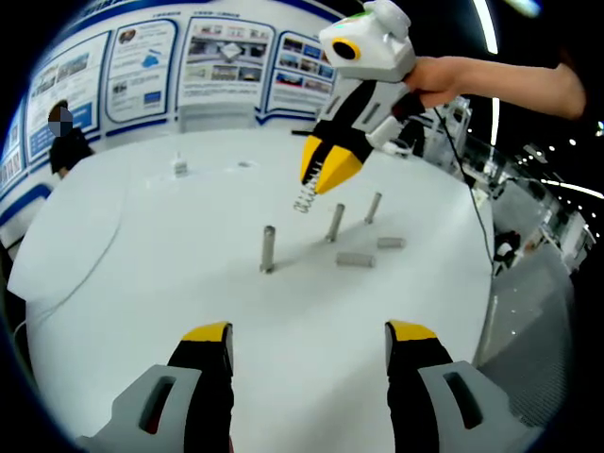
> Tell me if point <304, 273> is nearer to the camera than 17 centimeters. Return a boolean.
false
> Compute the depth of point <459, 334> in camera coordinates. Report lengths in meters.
roughly 0.176 meters
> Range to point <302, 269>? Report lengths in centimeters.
roughly 23.5 centimeters
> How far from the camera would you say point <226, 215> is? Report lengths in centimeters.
roughly 29.1 centimeters
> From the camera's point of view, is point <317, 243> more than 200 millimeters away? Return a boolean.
true
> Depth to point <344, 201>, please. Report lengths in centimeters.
roughly 40.7 centimeters
